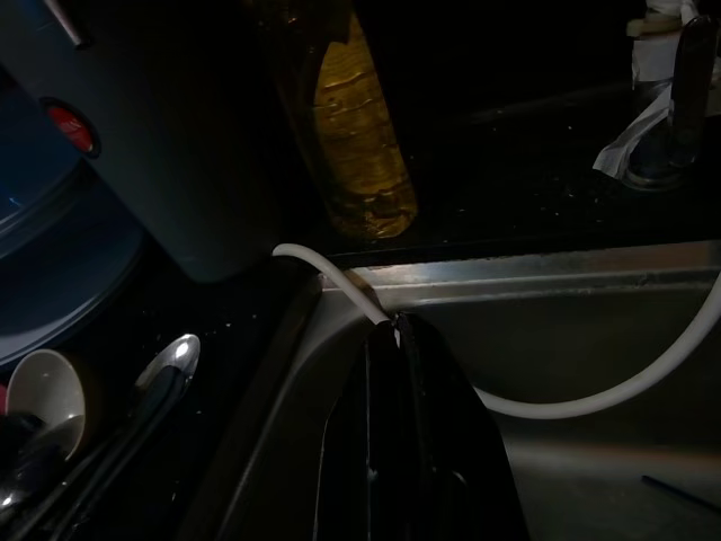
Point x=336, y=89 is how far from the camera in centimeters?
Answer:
approx. 31.0 centimetres
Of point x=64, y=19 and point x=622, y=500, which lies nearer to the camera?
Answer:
point x=64, y=19
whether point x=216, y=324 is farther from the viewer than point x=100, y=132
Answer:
yes
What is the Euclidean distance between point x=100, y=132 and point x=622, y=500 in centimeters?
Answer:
approx. 46.9 centimetres
